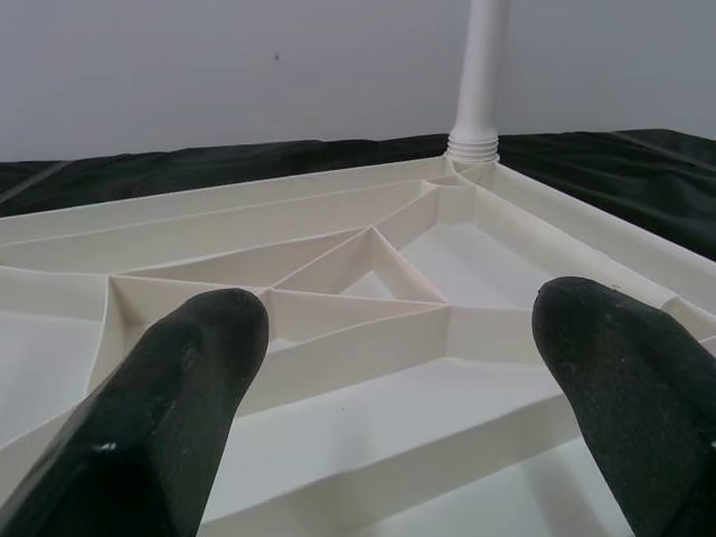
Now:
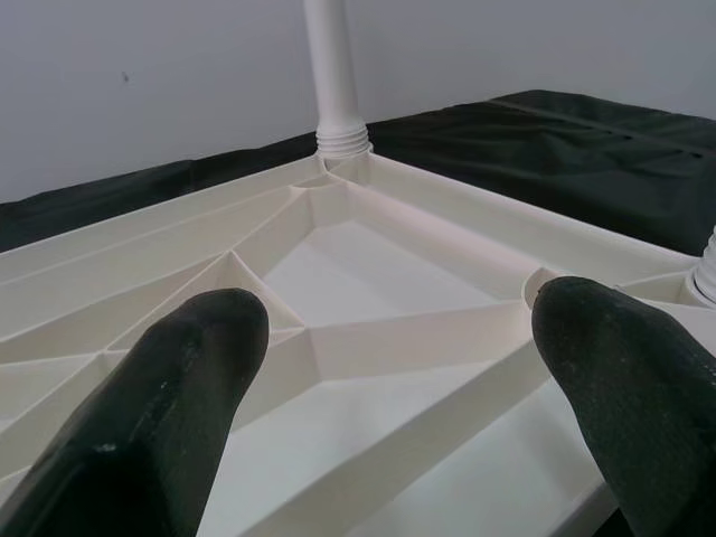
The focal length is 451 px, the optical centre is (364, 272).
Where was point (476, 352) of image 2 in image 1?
hidden
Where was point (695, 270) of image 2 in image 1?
out of view
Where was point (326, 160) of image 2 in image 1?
[455, 162]
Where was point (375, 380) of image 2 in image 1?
[497, 365]
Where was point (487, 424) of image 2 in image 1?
hidden
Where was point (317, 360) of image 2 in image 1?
[447, 336]
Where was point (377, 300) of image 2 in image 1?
[499, 297]
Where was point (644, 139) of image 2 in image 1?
out of view
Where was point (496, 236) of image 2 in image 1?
[622, 261]
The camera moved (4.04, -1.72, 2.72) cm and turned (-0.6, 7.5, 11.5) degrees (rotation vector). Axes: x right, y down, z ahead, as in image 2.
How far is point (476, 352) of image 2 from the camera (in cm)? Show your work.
Match in image 1: hidden, so can't triangulate
Estimated depth ≈ 21.1 cm
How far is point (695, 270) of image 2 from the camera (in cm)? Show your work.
Match in image 1: out of view, so can't triangulate
Estimated depth ≈ 19.1 cm
